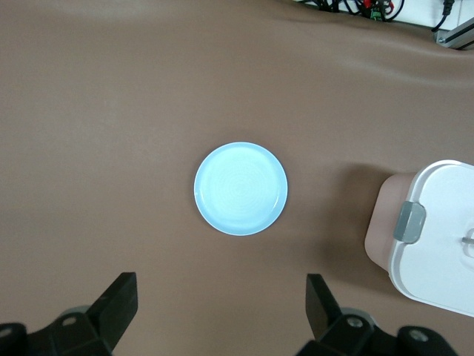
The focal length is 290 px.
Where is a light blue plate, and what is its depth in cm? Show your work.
Location: (241, 185)
Endpoints: (240, 142), (240, 235)
Span in the image = 235 - 142 = 93 px
True span ≈ 18.6 cm
Depth = focal length × true span / span in the image = 290 × 18.6 / 93 = 58.0 cm
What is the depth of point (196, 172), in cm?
58.1
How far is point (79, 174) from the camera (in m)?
0.56
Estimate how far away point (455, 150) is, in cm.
62.1
